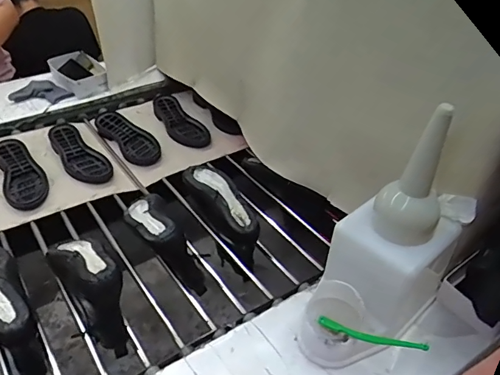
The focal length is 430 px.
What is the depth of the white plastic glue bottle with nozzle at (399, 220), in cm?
60.2
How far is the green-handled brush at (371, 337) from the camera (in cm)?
57.5
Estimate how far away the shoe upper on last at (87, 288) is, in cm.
69.9
